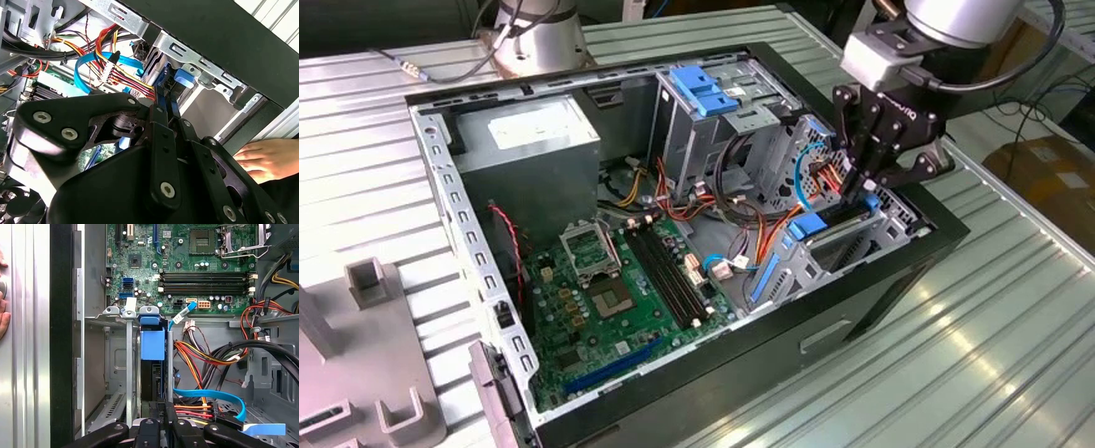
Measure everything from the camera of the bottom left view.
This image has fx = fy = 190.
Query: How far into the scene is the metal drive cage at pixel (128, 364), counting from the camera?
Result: Its depth is about 17.0 cm.
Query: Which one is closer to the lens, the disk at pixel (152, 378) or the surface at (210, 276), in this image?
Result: The disk at pixel (152, 378) is nearer.
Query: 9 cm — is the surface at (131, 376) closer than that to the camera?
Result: no
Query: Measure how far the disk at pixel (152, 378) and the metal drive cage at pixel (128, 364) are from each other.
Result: Estimated: 2.5 cm.
